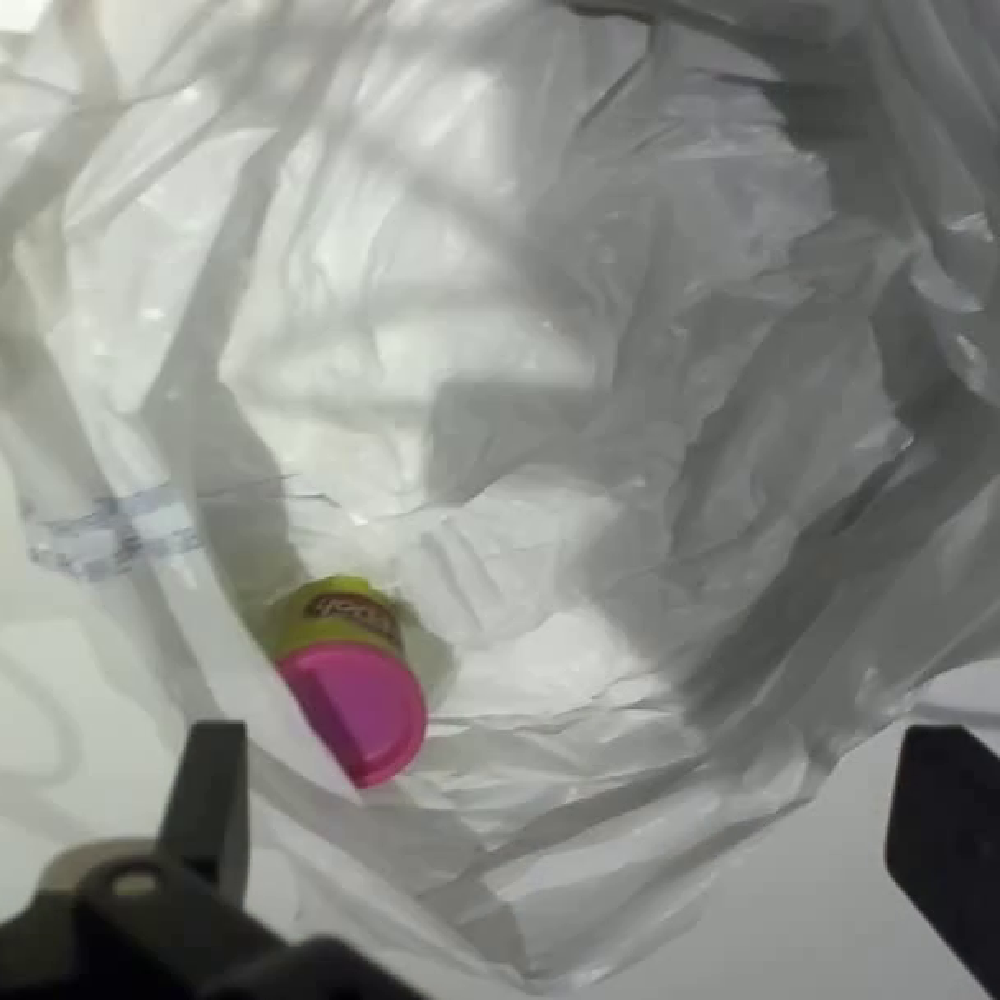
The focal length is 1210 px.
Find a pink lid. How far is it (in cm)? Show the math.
Location: (367, 709)
Edge pixels: (328, 643), (404, 769)
Size in the image = sqrt((404 - 328)^2 + (769 - 643)^2) = 147 px
True size: about 4.4 cm
Depth = focal length * true size / size in the image = 1210 * 4.4 / 147 = 36.2 cm
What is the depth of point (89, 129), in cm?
25.4
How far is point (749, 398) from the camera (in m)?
0.346
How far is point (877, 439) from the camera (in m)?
0.345
